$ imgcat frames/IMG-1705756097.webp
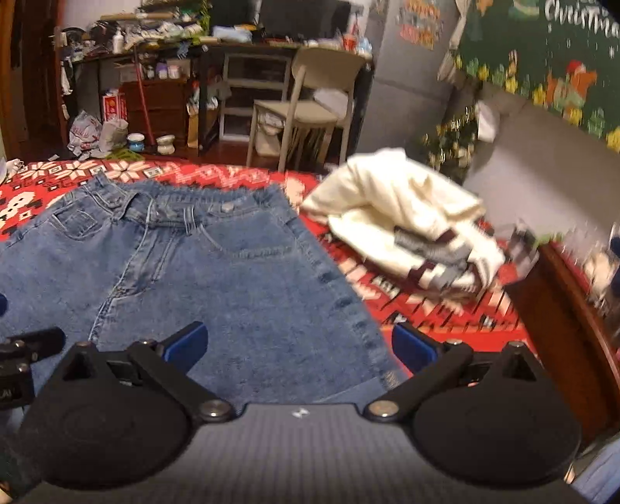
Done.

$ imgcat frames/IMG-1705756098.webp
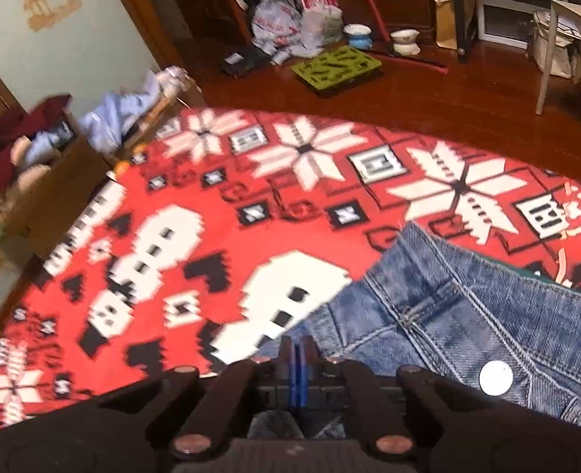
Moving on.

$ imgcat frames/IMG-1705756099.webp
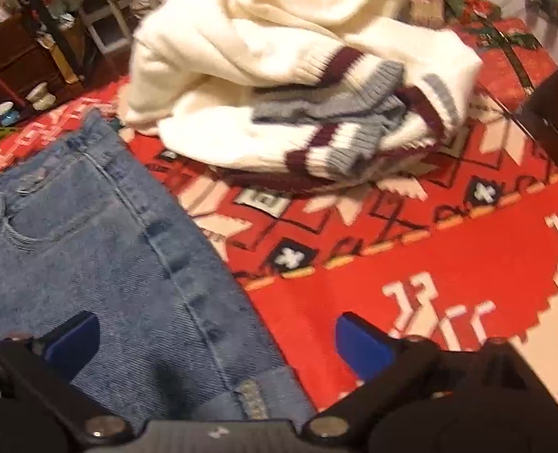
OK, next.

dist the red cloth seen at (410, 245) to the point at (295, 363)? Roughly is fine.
3 inches

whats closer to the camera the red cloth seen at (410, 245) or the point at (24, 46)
the red cloth seen at (410, 245)

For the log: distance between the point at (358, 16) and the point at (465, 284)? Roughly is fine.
7 inches

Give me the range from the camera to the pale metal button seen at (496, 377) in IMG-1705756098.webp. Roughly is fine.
5 inches

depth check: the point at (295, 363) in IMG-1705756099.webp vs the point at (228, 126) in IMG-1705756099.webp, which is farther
the point at (228, 126) in IMG-1705756099.webp

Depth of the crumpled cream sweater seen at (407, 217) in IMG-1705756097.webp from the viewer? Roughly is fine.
12 inches

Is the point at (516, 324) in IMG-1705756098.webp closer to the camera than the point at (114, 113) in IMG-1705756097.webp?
yes

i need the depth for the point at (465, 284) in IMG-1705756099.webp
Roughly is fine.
7 inches

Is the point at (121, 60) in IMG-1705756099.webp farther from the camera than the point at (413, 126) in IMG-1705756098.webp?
yes

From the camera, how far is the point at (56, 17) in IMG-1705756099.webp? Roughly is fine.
51 inches

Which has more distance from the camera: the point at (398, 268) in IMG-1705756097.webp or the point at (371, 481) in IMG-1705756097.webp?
the point at (398, 268) in IMG-1705756097.webp

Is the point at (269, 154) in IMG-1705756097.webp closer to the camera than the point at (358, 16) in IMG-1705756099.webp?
no

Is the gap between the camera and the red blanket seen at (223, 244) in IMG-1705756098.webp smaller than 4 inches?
no

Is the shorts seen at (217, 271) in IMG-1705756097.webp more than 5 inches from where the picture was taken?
yes

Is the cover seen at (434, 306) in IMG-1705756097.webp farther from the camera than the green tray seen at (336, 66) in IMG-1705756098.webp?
no

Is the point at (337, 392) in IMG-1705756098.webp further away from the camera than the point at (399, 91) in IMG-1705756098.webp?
no

